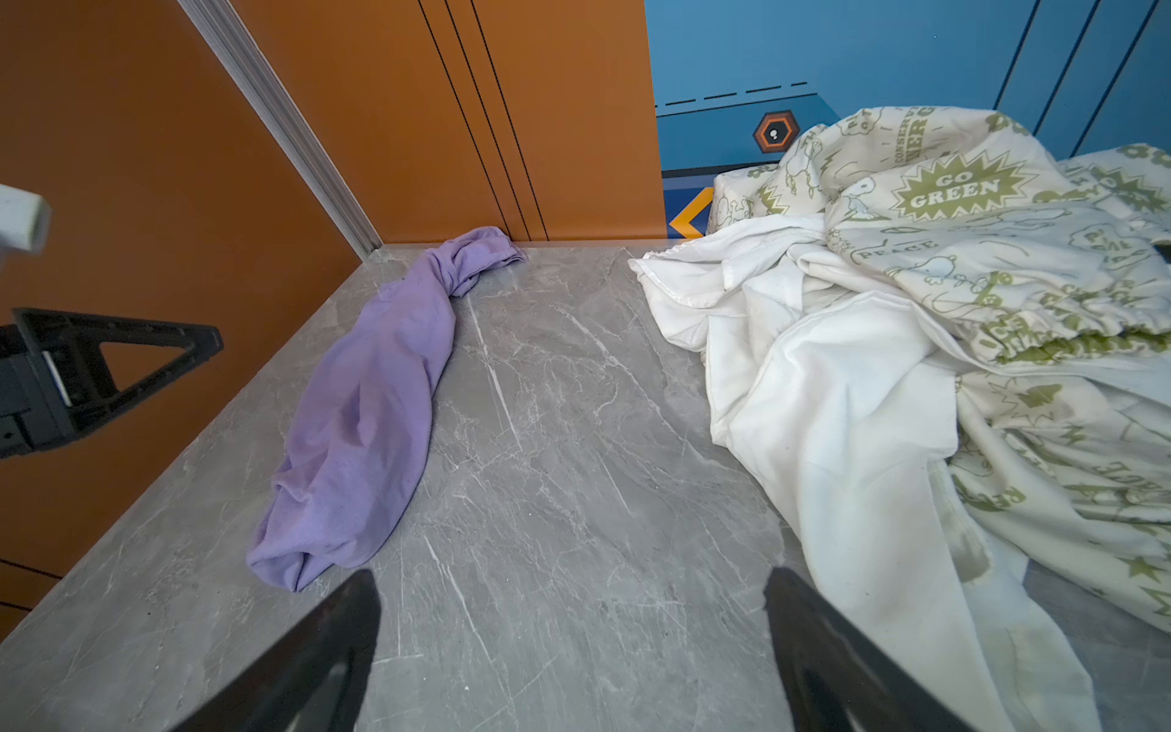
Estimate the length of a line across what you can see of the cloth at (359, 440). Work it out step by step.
Actual size ≈ 44.8 cm
Endpoints: (289, 589), (455, 238)
Size in the image = √((455 − 289)² + (589 − 238)²) = 388 px
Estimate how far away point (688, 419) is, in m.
0.385
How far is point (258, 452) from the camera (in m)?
0.518
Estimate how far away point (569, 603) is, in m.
0.311
